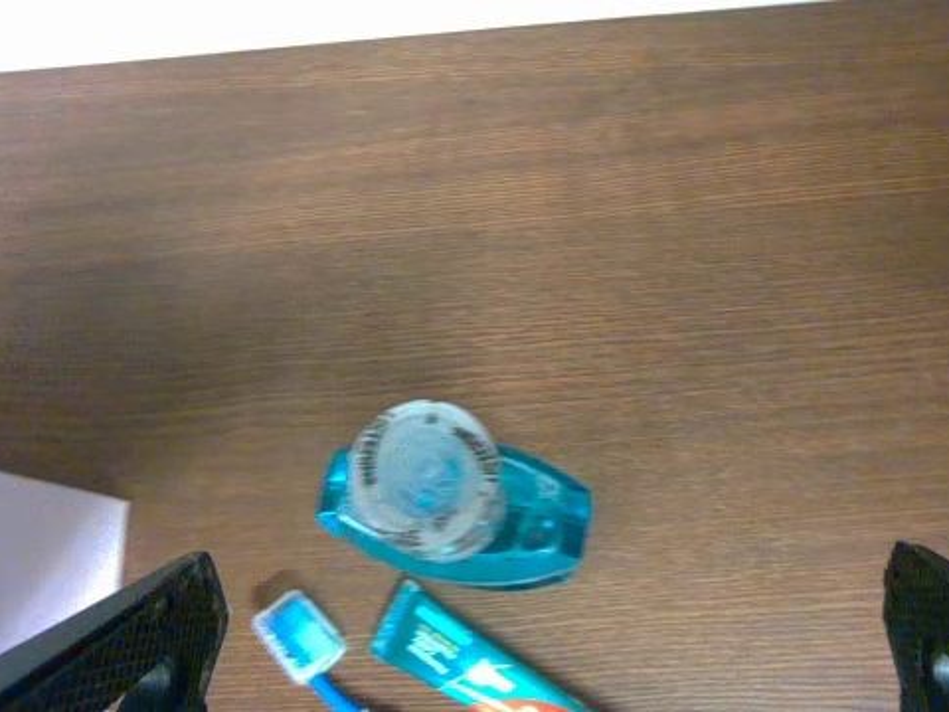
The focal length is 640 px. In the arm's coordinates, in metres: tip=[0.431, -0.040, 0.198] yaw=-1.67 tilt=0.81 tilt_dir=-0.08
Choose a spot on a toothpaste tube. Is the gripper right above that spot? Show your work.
Toothpaste tube: at (428, 643)
Going straight down, the gripper lands at: (539, 606)
Gap right in the image: about -0.048 m
Gap up in the image: about -0.016 m
Image right, in the arm's axes = (cos(yaw), sin(yaw)) = (cos(-1.67), sin(-1.67)) = (-0.099, -0.995)
Image up, in the arm's axes = (-sin(yaw), cos(yaw)) = (0.995, -0.099)
Move = gap right * image right + gap up * image up = -0.048 * (-0.099, -0.995) + (-0.016) * (0.995, -0.099) = (-0.011, 0.049) m
New position = tip + move = (0.431, -0.040) + (-0.011, 0.049) = (0.420, 0.009) m
Length of the move = sqrt((-0.011)^2 + 0.049^2) = 0.050 m
Lined up (within 0.02 m)? 0.050 >= 0.02, so no
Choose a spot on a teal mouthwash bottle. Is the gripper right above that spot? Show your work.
Teal mouthwash bottle: at (449, 505)
Going straight down, the gripper lands at: (539, 606)
Gap right in the image: about -0.018 m
Gap up in the image: about 0.016 m
Image right, in the arm's axes = (cos(yaw), sin(yaw)) = (cos(-1.67), sin(-1.67)) = (-0.099, -0.995)
Image up, in the arm's axes = (-sin(yaw), cos(yaw)) = (0.995, -0.099)
Move = gap right * image right + gap up * image up = -0.018 * (-0.099, -0.995) + 0.016 * (0.995, -0.099) = (0.018, 0.016) m
New position = tip + move = (0.431, -0.040) + (0.018, 0.016) = (0.449, -0.024) m
Length of the move = sqrt(0.018^2 + 0.016^2) = 0.024 m
Lined up (within 0.02 m)? 0.024 >= 0.02, so no
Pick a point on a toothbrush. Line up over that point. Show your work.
Toothbrush: at (305, 643)
Going straight down, the gripper lands at: (539, 606)
Gap right in the image: about -0.101 m
Gap up in the image: about -0.017 m
Image right, in the arm's axes = (cos(yaw), sin(yaw)) = (cos(-1.67), sin(-1.67)) = (-0.099, -0.995)
Image up, in the arm's axes = (-sin(yaw), cos(yaw)) = (0.995, -0.099)
Move = gap right * image right + gap up * image up = -0.101 * (-0.099, -0.995) + (-0.017) * (0.995, -0.099) = (-0.007, 0.102) m
New position = tip + move = (0.431, -0.040) + (-0.007, 0.102) = (0.424, 0.062) m
Length of the move = sqrt((-0.007)^2 + 0.102^2) = 0.102 m
Lined up before moving (within 0.02 m)? 0.102 >= 0.02, so no
